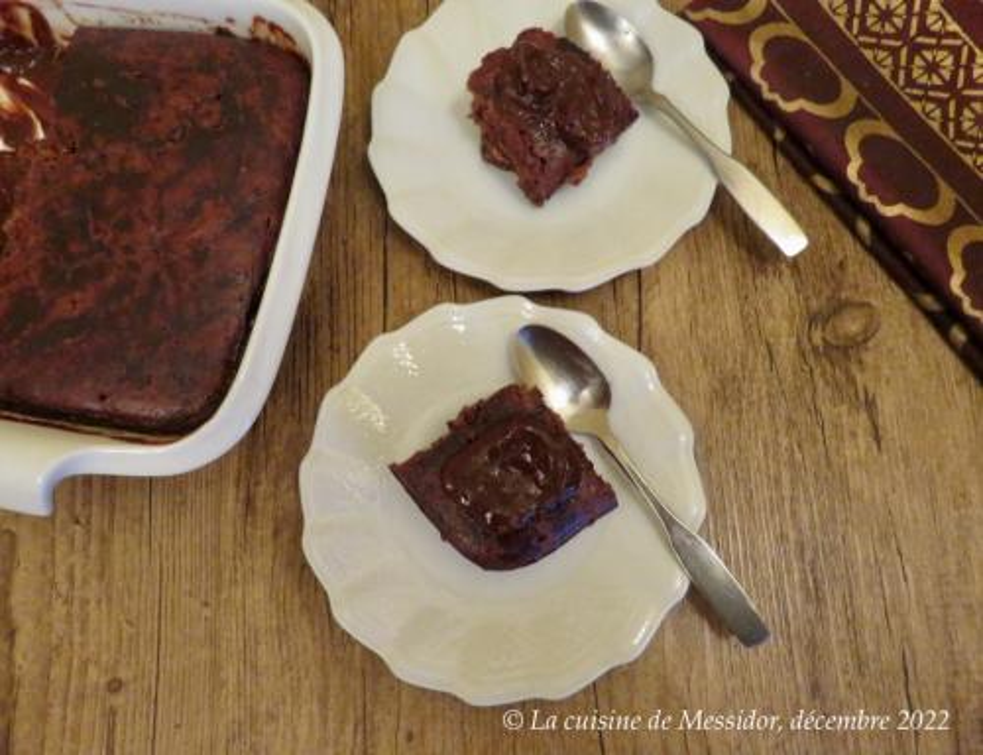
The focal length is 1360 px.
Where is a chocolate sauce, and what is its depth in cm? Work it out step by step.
Position in the image: (512, 474)
Edge pixels: (445, 488), (577, 459)
Size in the image = √((577 - 445)² + (488 - 459)²) = 135 px
Real size ≈ 5.2 cm
Distance from the camera = focal length × real size / size in the image = 1360 × 5.2 / 135 = 52.4 cm
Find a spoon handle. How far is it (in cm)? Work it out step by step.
Position in the image: (698, 559)
Edge pixels: (604, 437), (761, 641)
Size in the image = √((761 - 604)² + (641 - 437)²) = 257 px
Real size ≈ 10.0 cm
Distance from the camera = focal length × real size / size in the image = 1360 × 10.0 / 257 = 52.9 cm
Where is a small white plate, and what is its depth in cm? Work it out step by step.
Position in the image: (443, 584)
Edge pixels: (352, 368), (620, 663)
Size in the image = √((620 - 352)² + (663 - 368)²) = 399 px
Real size ≈ 15.8 cm
Distance from the camera = focal length × real size / size in the image = 1360 × 15.8 / 399 = 53.9 cm
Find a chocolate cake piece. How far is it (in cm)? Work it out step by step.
Position in the image: (506, 482)
Edge pixels: (392, 468), (614, 494)
Size in the image = √((614 - 392)² + (494 - 468)²) = 224 px
Real size ≈ 8.7 cm
Distance from the camera = focal length × real size / size in the image = 1360 × 8.7 / 224 = 52.8 cm
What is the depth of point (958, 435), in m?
0.570
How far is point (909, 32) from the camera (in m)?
0.609
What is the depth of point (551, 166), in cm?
58.9
